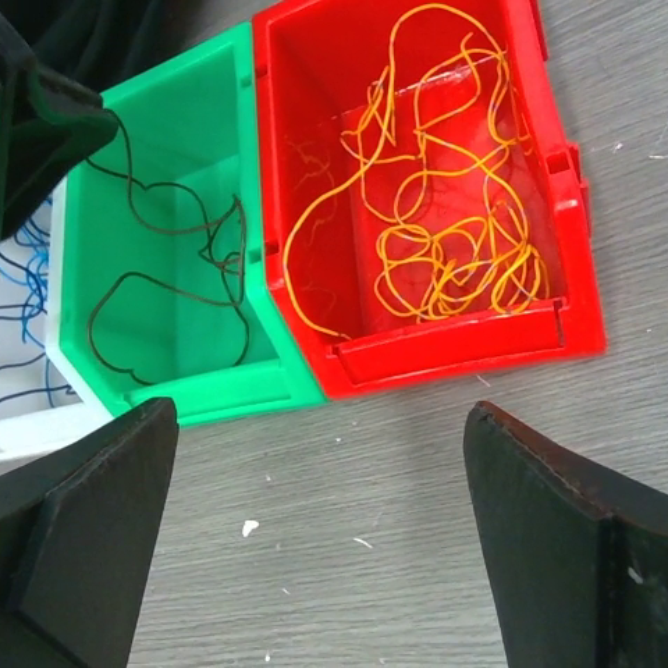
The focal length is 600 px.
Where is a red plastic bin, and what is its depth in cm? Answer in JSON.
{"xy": [320, 38], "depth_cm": 28.7}
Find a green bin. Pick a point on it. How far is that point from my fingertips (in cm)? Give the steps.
Where the fingertips would meet: pixel (315, 414), depth ≈ 14.9 cm
Green bin: pixel (169, 337), depth ≈ 35.6 cm
Ahead = object depth - fingertip depth = 35.6 - 14.9 = 20.7 cm
Right of the fingertips ≈ -9.1 cm
Down from the fingertips ≈ -2.0 cm
Straight-line distance = √(ahead² + right² + down²) = √(20.7² + (-9.1)² + (-2.0)²) = 22.7 cm
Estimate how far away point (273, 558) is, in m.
0.31
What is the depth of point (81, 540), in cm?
9.4
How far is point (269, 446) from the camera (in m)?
0.32
